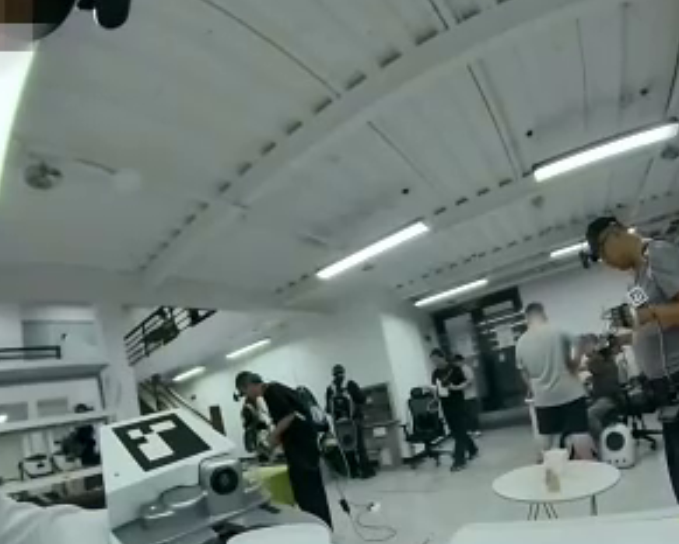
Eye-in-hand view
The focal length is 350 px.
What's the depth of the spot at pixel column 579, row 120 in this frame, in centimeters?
I'd say 292.6 cm.
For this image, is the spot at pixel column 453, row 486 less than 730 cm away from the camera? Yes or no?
Yes
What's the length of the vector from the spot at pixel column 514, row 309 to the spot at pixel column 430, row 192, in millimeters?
Roughly 2695 mm in a straight line.
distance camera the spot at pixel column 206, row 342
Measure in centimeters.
It's roughly 536.1 cm from the lens.
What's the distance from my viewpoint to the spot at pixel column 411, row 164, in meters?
3.301 m.
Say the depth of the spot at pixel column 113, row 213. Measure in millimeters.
Maybe 2731 mm.
